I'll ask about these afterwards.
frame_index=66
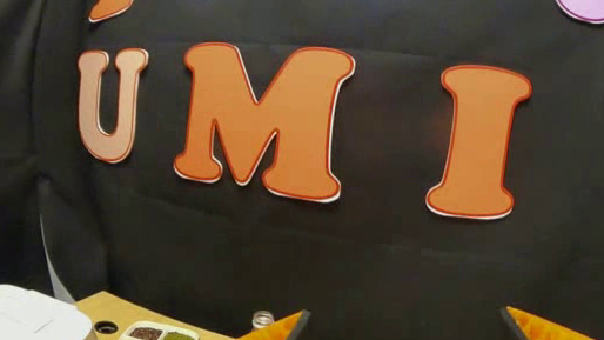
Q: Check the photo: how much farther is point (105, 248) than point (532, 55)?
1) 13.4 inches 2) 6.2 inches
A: 1) 13.4 inches
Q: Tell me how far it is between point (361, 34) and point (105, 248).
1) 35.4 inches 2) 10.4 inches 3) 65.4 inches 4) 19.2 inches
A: 1) 35.4 inches
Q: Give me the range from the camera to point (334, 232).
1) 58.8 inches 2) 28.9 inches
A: 2) 28.9 inches
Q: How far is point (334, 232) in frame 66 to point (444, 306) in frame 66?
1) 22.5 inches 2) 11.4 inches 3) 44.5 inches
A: 2) 11.4 inches
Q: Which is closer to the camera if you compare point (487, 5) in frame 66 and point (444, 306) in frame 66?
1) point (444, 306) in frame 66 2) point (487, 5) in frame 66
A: 2) point (487, 5) in frame 66
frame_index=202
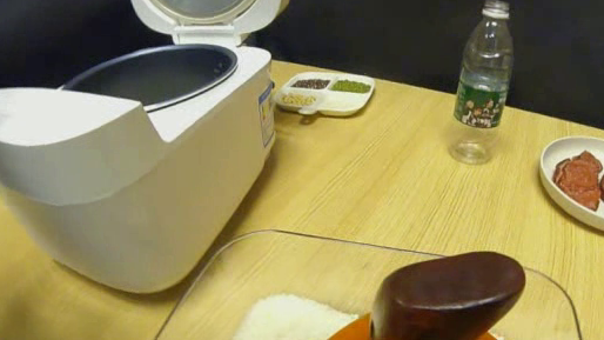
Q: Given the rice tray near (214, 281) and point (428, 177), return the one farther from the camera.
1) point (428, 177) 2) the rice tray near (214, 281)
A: 1) point (428, 177)
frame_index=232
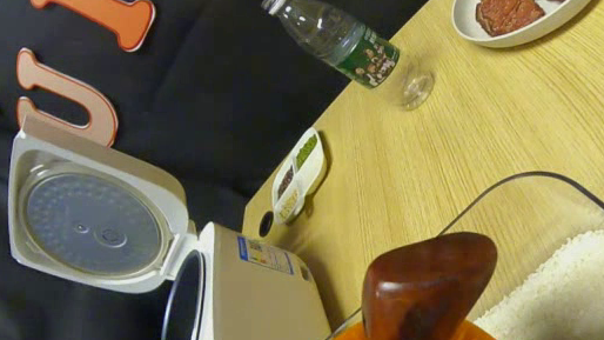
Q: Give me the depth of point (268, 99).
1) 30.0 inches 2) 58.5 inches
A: 1) 30.0 inches
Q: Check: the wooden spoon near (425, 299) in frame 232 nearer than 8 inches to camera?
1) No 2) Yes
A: 2) Yes
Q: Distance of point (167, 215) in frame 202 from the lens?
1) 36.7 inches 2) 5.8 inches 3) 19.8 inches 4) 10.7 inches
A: 4) 10.7 inches
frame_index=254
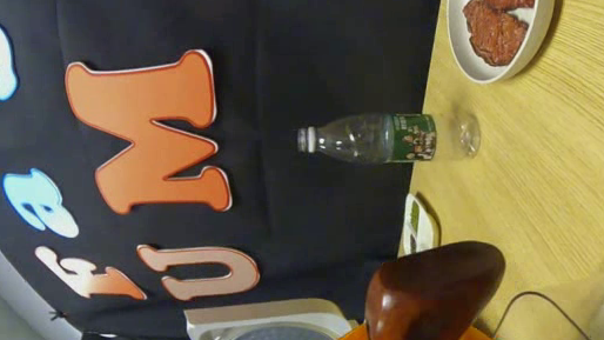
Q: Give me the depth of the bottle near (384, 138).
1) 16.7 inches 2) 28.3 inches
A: 1) 16.7 inches
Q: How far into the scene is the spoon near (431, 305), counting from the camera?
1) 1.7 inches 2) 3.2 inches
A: 2) 3.2 inches
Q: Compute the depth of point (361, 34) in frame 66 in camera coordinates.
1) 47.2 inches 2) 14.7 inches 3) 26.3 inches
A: 3) 26.3 inches
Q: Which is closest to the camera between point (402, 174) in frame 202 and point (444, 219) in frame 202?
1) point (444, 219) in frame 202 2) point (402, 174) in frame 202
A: 1) point (444, 219) in frame 202
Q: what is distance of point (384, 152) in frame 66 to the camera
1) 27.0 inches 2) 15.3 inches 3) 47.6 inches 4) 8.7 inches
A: 1) 27.0 inches
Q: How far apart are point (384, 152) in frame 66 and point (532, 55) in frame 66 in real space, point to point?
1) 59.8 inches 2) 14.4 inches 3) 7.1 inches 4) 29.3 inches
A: 2) 14.4 inches
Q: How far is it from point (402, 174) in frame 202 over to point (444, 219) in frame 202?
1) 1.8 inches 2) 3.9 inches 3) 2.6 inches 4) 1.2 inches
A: 2) 3.9 inches
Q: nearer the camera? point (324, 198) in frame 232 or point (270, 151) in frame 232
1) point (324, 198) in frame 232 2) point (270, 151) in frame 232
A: 1) point (324, 198) in frame 232
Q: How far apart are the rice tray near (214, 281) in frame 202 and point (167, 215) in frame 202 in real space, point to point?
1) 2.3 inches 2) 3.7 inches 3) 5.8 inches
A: 2) 3.7 inches
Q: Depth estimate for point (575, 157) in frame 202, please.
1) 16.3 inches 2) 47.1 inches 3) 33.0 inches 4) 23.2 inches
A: 1) 16.3 inches
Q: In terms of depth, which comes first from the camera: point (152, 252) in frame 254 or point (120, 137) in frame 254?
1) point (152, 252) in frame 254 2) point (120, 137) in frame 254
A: 2) point (120, 137) in frame 254
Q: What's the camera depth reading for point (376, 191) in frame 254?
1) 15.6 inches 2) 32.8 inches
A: 2) 32.8 inches
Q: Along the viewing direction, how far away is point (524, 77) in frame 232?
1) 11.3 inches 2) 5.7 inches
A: 1) 11.3 inches
